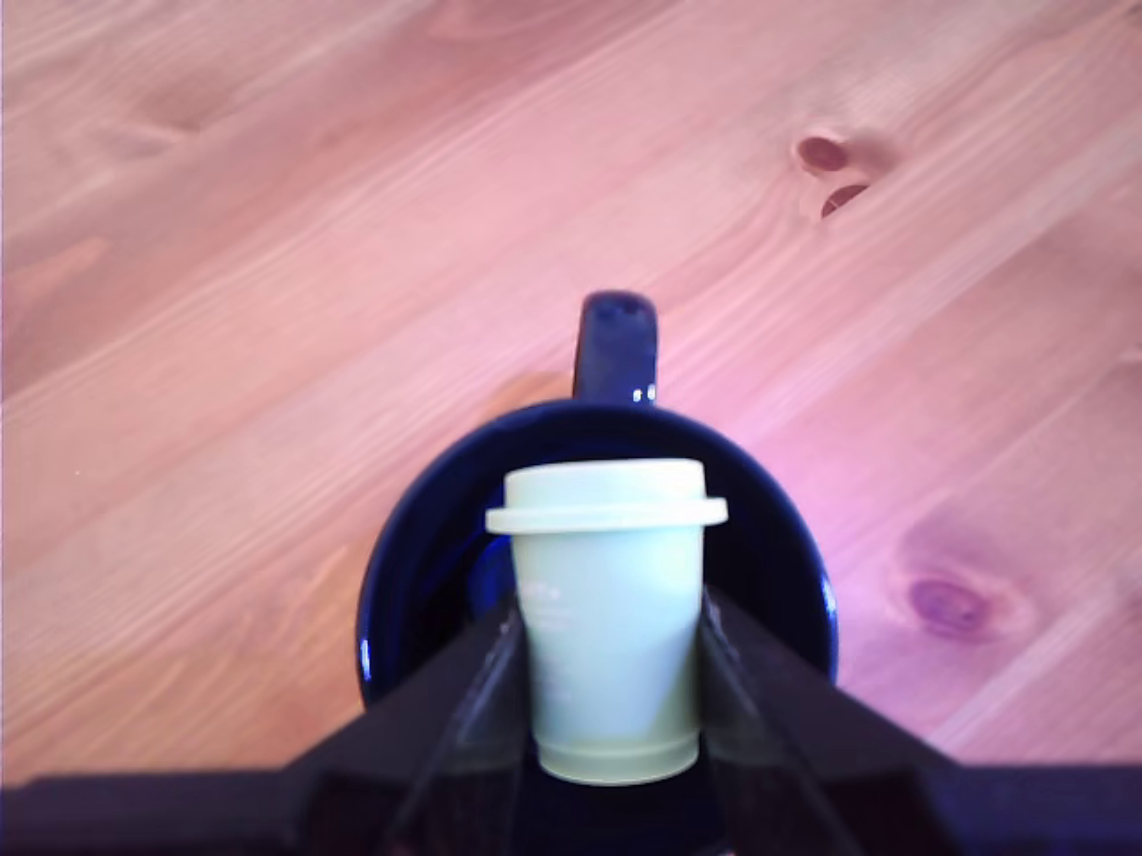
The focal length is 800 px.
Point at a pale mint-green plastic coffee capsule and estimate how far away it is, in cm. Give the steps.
Pixel: (609, 614)
Edges: (603, 460), (621, 784)
Apparent span = sqrt((621 - 603)^2 + (784 - 460)^2) = 324 px
True span ≈ 4.3 cm
Depth = focal length * true span / apparent span = 800 * 4.3 / 324 = 10.6 cm
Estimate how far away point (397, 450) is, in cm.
23.8
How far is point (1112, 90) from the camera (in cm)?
28.4
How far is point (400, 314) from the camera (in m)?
0.249
